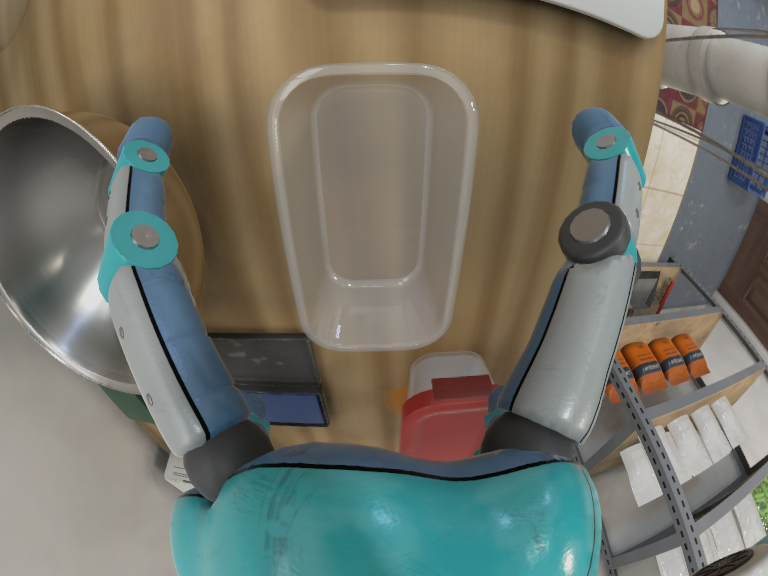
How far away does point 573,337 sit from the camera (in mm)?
45

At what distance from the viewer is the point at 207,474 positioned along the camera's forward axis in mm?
37

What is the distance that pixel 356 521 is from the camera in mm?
26

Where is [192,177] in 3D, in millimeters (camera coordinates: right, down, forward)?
(-129, -74, 186)

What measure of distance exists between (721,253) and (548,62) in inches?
96.54

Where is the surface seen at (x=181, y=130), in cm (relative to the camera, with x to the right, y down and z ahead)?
(-13.0, -10.1, 16.5)

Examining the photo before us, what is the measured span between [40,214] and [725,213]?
2.553 meters

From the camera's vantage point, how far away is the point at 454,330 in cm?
28.3

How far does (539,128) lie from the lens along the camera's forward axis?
17.6 centimetres

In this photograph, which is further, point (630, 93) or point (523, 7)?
point (630, 93)

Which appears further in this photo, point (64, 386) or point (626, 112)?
point (64, 386)

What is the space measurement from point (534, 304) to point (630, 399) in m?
0.776

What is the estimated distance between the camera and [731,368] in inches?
45.07

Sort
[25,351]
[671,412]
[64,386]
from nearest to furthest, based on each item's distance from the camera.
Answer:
1. [25,351]
2. [64,386]
3. [671,412]

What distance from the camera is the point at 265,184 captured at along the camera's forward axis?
7.65 inches

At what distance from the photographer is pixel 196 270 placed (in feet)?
0.486

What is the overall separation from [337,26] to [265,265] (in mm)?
170

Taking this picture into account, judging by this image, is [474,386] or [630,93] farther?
[474,386]

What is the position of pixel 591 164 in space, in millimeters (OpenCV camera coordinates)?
(49, -29, 62)

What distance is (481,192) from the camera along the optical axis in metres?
0.205

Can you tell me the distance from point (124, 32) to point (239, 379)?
1.070 ft

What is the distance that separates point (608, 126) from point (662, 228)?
5.971 ft

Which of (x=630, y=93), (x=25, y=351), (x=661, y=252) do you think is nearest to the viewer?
(x=630, y=93)
